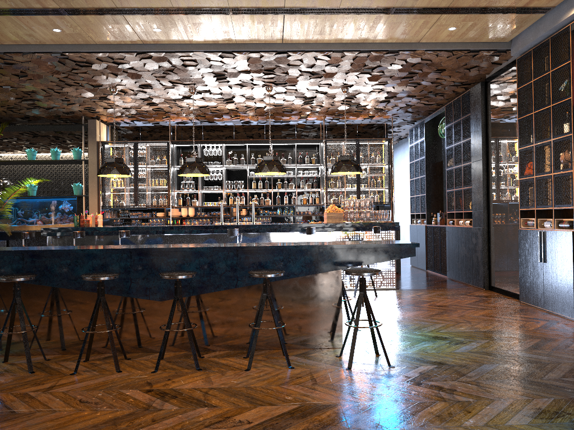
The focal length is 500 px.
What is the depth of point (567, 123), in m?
6.140
